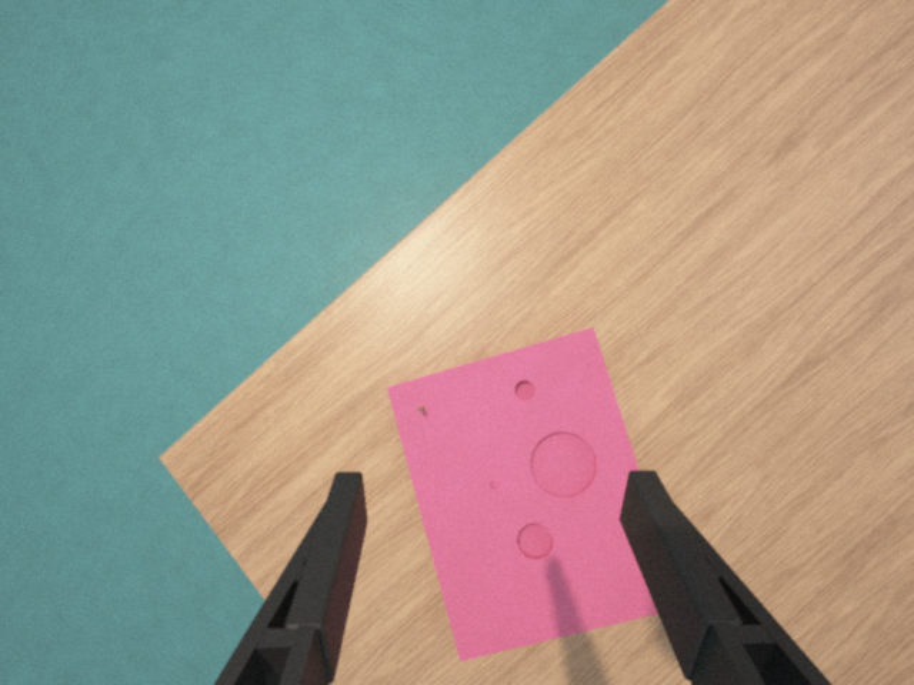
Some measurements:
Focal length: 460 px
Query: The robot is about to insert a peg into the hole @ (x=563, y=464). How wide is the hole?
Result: 51 mm.
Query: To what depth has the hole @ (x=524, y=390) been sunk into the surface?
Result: 8 mm.
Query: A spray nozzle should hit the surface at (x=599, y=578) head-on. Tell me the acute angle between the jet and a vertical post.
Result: 0°.
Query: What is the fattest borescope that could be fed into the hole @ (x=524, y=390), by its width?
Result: 16 mm.
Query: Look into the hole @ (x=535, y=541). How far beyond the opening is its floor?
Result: 7 mm.
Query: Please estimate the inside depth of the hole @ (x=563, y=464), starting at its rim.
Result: 6 mm.
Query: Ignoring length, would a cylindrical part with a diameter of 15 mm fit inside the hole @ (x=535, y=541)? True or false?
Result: True.
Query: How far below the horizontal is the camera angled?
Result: 83°.
